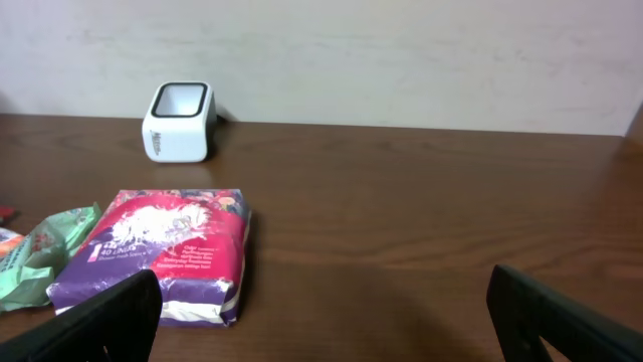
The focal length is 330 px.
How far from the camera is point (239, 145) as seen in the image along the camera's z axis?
0.53 metres

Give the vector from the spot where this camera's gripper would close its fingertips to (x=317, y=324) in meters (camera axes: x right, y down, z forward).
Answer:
(0.000, 0.082, 0.168)

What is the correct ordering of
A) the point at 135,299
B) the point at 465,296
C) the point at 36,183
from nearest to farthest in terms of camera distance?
the point at 135,299 < the point at 465,296 < the point at 36,183

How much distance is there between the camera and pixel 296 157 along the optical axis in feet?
1.64

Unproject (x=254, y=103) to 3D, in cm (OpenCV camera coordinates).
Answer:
(-11.6, -13.8, 59.1)

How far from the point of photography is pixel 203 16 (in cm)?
51.5

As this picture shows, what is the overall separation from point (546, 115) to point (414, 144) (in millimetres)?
256

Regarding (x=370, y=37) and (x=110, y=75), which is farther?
(x=110, y=75)

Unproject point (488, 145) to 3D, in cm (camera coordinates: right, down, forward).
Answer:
(29.2, -5.9, 55.6)

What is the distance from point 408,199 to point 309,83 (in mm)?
279

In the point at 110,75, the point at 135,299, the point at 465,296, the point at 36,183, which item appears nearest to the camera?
the point at 135,299

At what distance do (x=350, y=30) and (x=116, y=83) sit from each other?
0.42 meters

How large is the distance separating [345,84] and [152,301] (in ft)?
1.73

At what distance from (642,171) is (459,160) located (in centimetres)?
27.4

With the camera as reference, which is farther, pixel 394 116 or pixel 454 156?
pixel 394 116

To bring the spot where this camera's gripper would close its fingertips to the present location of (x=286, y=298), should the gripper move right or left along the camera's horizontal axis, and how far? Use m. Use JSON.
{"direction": "left", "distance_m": 0.027}

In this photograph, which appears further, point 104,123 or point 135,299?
point 104,123

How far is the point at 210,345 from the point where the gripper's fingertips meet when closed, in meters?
0.19

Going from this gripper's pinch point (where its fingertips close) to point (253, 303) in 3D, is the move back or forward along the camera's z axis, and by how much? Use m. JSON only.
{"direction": "forward", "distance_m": 0.183}

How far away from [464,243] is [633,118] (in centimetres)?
50.5

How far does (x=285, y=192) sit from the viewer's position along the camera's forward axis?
1.380 ft

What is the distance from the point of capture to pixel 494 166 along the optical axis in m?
0.49

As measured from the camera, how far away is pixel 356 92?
57.4cm

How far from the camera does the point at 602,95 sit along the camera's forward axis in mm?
560

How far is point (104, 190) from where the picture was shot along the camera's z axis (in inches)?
16.35

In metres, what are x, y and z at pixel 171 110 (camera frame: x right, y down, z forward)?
(-0.214, -0.101, 0.473)

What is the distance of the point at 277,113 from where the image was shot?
0.60m
